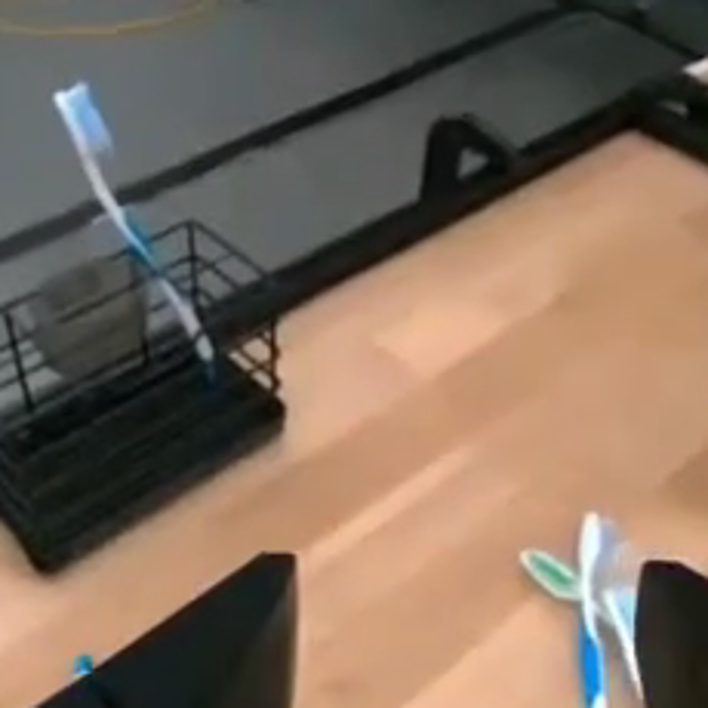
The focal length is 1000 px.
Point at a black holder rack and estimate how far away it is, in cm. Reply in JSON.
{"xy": [106, 417], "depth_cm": 52.4}
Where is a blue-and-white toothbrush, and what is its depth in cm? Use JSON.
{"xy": [87, 124], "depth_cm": 44.8}
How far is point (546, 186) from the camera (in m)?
0.745
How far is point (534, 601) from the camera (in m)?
0.488
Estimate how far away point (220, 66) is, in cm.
261.1
